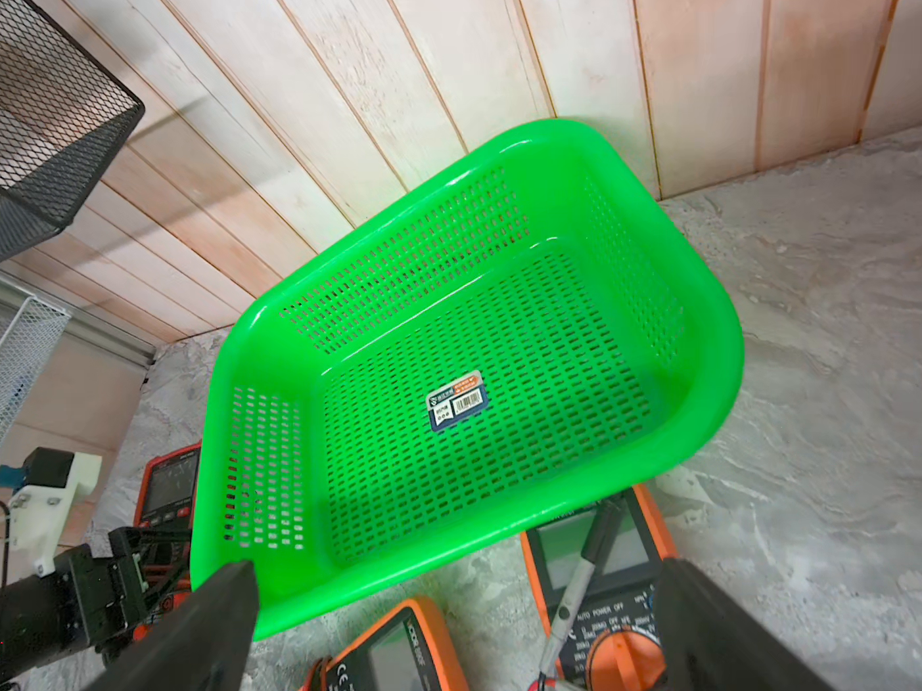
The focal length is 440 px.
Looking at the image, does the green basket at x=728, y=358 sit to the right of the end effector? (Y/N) Y
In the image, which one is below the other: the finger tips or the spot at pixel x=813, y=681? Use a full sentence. The spot at pixel x=813, y=681 appears below the finger tips in the image.
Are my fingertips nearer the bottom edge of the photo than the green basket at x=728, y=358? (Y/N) Y.
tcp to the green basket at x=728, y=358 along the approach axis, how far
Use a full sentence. Moving straight along its axis, the tool tip reaches the level of the green basket at x=728, y=358 after 12.3 centimeters.
